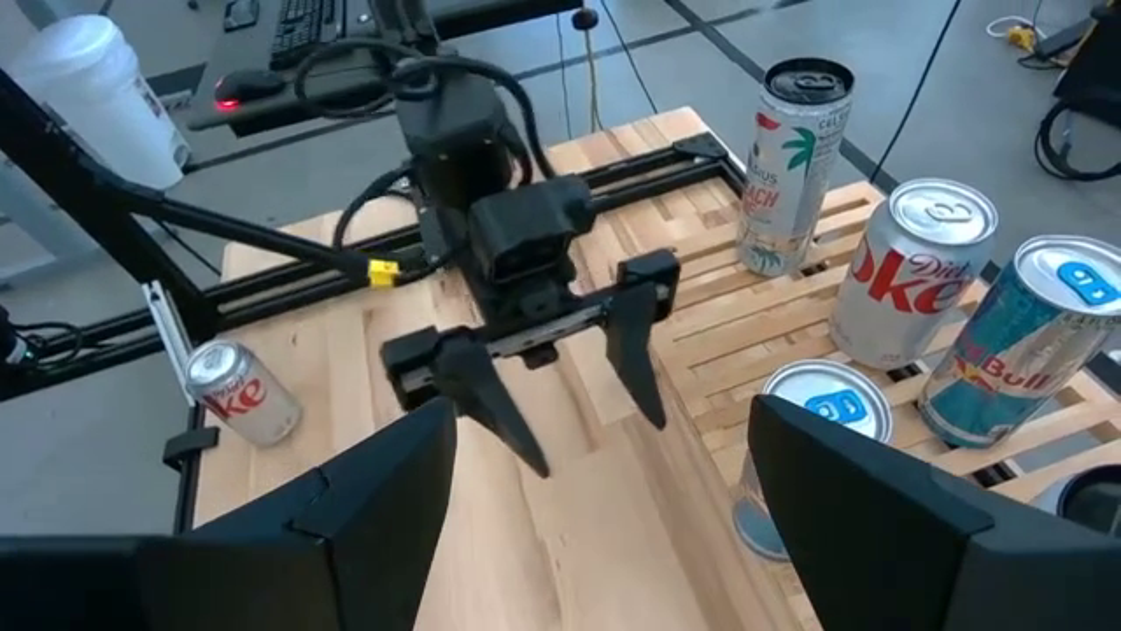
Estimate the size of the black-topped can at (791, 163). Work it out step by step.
True size ~ 15.7 cm
Opposite edges: (766, 273), (815, 58)
Apparent size = sqrt((815 - 766)**2 + (273 - 58)**2) = 221 px
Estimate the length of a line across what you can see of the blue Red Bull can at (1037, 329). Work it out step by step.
True size ~ 13.7 cm
Opposite edges: (956, 444), (1100, 243)
Apparent size = sqrt((1100 - 956)**2 + (444 - 243)**2) = 247 px
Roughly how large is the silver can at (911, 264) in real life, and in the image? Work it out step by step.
True size ~ 12.7 cm
Opposite edges: (848, 355), (966, 185)
Apparent size = sqrt((966 - 848)**2 + (355 - 185)**2) = 207 px
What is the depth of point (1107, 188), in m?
1.833
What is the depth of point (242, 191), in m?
2.430
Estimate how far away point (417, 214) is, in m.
0.809
